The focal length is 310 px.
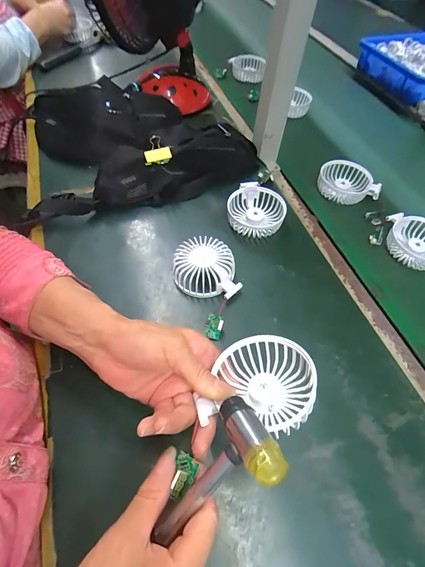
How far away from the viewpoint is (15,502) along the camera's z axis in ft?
0.811

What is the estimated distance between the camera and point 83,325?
0.276m

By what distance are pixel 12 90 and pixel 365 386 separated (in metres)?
1.011

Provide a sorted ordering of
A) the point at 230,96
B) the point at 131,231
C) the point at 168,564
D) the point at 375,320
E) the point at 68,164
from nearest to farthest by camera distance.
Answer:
the point at 168,564
the point at 375,320
the point at 131,231
the point at 68,164
the point at 230,96

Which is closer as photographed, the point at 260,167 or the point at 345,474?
the point at 345,474

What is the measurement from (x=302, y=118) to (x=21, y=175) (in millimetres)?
893

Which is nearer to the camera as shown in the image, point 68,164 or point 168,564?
point 168,564

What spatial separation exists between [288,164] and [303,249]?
0.348 meters

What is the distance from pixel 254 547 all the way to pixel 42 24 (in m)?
1.238

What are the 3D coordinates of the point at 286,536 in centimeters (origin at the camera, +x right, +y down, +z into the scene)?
(6.9, 23.4, 28.5)

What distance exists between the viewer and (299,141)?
2.274 feet

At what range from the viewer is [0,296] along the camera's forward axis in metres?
0.315

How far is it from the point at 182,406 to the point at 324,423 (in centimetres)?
17.3

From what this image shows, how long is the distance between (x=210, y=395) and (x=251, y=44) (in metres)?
1.113

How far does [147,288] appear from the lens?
0.503 metres

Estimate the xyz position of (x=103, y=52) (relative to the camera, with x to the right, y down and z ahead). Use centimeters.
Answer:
(-30.3, -64.0, 85.9)

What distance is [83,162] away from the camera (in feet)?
1.865

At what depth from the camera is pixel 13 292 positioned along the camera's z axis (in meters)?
0.308

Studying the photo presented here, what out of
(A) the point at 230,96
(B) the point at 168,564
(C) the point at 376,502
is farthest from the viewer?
(A) the point at 230,96

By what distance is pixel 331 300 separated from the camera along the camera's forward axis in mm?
424

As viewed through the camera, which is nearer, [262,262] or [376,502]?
[376,502]

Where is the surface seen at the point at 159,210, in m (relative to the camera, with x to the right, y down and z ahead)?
(-0.088, -0.121, 0.512)

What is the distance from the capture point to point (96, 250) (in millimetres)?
501
